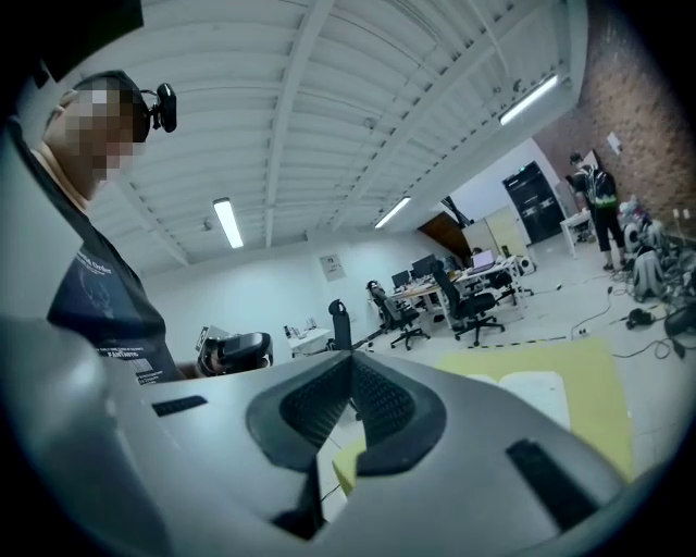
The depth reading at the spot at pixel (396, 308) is nine feet.
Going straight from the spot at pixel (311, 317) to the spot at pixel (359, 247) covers seven feet.
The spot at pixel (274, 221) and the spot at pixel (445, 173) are thirteen feet apart.
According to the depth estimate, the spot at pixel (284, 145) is five feet from the camera.
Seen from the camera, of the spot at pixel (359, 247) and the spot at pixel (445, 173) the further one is the spot at pixel (359, 247).
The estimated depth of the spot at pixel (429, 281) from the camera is ten feet.
